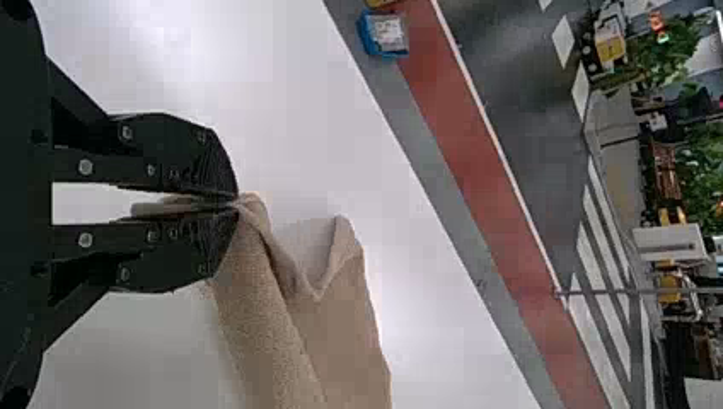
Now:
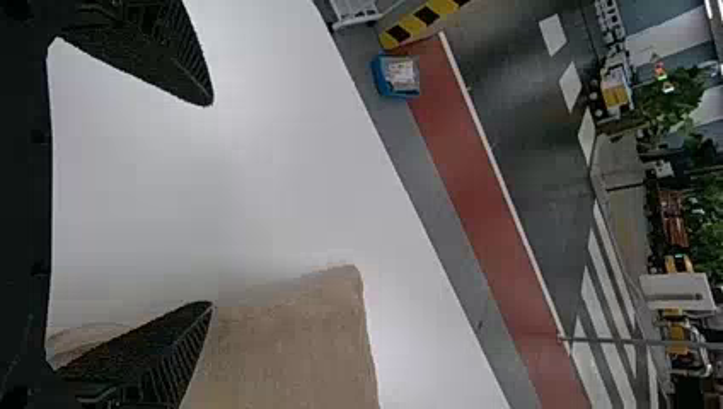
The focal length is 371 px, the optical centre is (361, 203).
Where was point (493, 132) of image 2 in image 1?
[486, 90]
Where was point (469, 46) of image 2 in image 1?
[458, 2]
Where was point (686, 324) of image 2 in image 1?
[678, 273]
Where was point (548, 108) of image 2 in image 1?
[541, 65]
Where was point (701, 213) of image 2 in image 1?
[695, 165]
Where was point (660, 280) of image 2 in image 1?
[653, 232]
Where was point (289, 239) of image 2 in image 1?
[276, 186]
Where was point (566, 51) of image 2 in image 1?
[558, 5]
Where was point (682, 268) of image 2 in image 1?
[676, 220]
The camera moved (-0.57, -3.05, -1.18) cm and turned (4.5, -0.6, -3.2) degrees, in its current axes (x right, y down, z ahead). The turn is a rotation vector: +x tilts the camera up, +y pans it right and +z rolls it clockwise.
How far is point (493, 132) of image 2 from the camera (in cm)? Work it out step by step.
In image 1: (486, 90)
Lens distortion: small
Corrected for the turn = (486, 90) rotated by (-4.5, 0.6, 3.2) degrees = (493, 128)
Shift in y = 128 - 132 = -4 px, too small to triangulate
Depth: about 318.4 cm
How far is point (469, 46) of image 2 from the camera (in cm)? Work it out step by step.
In image 1: (458, 2)
Lens distortion: small
Corrected for the turn = (458, 2) rotated by (-4.5, 0.6, 3.2) degrees = (468, 43)
Shift in y = 43 - 46 = -3 px, too small to triangulate
Depth: about 321.4 cm
